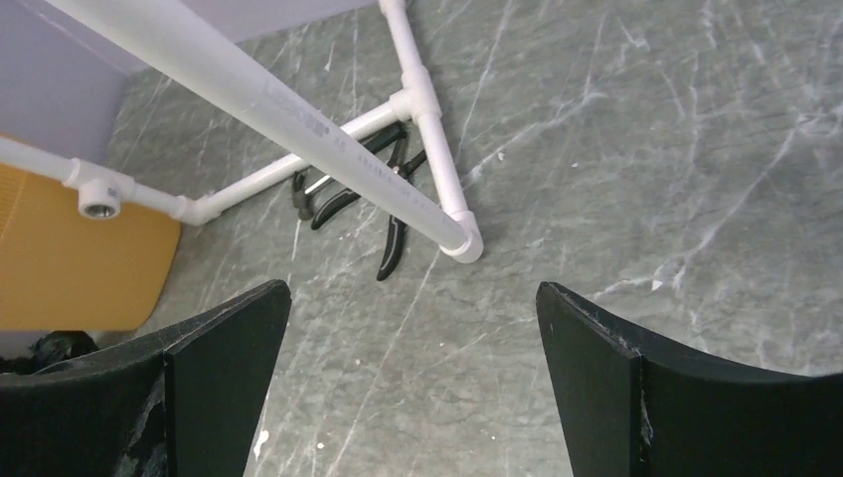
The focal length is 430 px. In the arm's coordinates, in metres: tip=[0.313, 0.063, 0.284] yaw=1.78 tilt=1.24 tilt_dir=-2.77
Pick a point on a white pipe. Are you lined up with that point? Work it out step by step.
White pipe: at (153, 27)
Spot straight below the gripper: (555, 348)
Error right in the picture ≈ -0.064 m
Error up in the picture ≈ 0.082 m
Picture right, in the arm's axes = (cos(yaw), sin(yaw)) = (cos(1.78), sin(1.78)) = (-0.208, 0.978)
Picture up, in the arm's axes = (-sin(yaw), cos(yaw)) = (-0.978, -0.208)
Move = error right × picture right + error up × picture up = -0.064 × (-0.208, 0.978) + 0.082 × (-0.978, -0.208) = (-0.067, -0.080) m
Target = tip + move = (0.313, 0.063) + (-0.067, -0.080) = (0.246, -0.017) m
Length of the move = √((-0.067)² + (-0.080)²) = 0.104 m
Lined up (within 0.02 m)? 0.104 ≥ 0.02, so no
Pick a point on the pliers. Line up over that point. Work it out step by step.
Pliers: at (326, 209)
Spot straight below the gripper: (555, 348)
Error right in the picture ≈ -0.251 m
Error up in the picture ≈ 0.169 m
Picture right, in the arm's axes = (cos(yaw), sin(yaw)) = (cos(1.78), sin(1.78)) = (-0.208, 0.978)
Picture up, in the arm's axes = (-sin(yaw), cos(yaw)) = (-0.978, -0.208)
Move = error right × picture right + error up × picture up = -0.251 × (-0.208, 0.978) + 0.169 × (-0.978, -0.208) = (-0.113, -0.281) m
Target = tip + move = (0.313, 0.063) + (-0.113, -0.281) = (0.200, -0.218) m
Length of the move = √((-0.113)² + (-0.281)²) = 0.303 m
Already lined up (within 0.02 m)? 0.303 ≥ 0.02, so no
